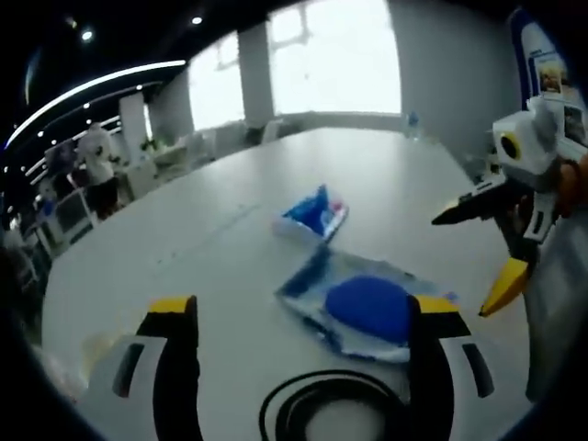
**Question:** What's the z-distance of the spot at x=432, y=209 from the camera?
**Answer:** 36.4cm

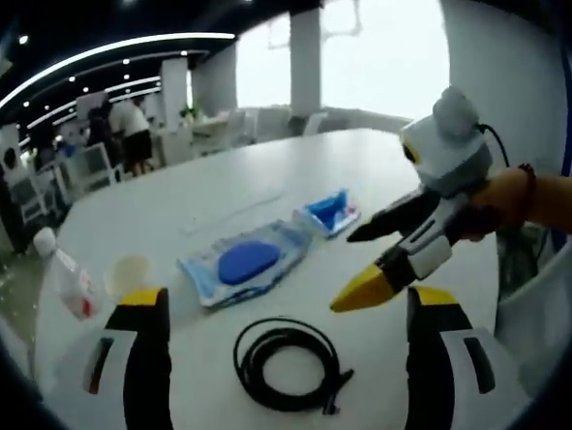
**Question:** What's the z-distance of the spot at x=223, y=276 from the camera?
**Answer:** 29.2cm

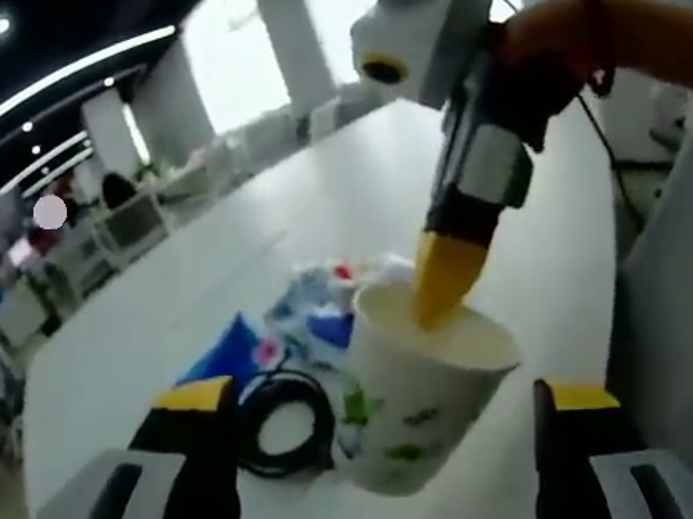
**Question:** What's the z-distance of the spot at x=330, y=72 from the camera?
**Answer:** 266.6cm

